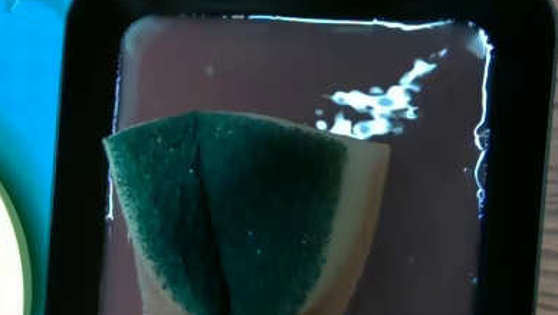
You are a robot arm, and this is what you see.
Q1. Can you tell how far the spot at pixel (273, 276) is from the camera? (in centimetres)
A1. ~8.5 centimetres

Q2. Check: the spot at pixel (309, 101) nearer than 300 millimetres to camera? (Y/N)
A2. Y

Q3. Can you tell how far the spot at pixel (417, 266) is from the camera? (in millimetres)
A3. ~208 millimetres

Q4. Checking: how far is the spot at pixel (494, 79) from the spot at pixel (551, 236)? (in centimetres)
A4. ~7.1 centimetres

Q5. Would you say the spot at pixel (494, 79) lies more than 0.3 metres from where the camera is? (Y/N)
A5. N

